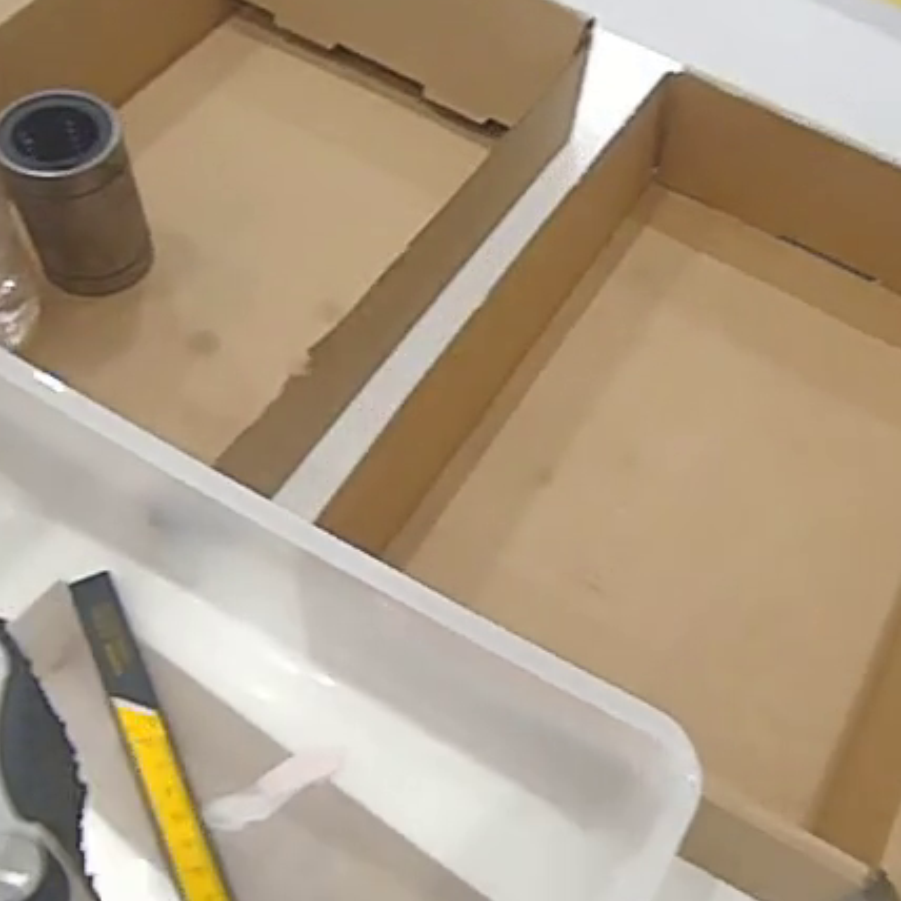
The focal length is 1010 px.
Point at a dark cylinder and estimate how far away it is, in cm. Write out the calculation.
Pixel: (57, 146)
Edge pixels: (20, 215), (129, 169)
Apparent size = sqrt((129 - 20)^2 + (215 - 169)^2) = 118 px
Physical size ≈ 4.8 cm
Depth = focal length * physical size / apparent size = 1010 * 4.8 / 118 = 41.1 cm
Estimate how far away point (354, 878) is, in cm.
34.9
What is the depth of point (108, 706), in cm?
36.7
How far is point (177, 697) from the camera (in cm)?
37.2
